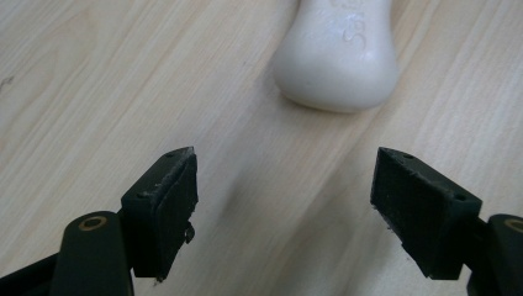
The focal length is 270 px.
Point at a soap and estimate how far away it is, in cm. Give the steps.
Position in the image: (338, 52)
Edges: (273, 56), (395, 56)
Apparent size = 395 − 273 = 122 px
Physical size ≈ 5.0 cm
Depth = focal length × physical size ÷ apparent size = 270 × 5.0 ÷ 122 = 11.1 cm
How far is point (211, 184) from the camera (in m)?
0.129
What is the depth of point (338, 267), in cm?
11.5
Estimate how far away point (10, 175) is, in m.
0.142
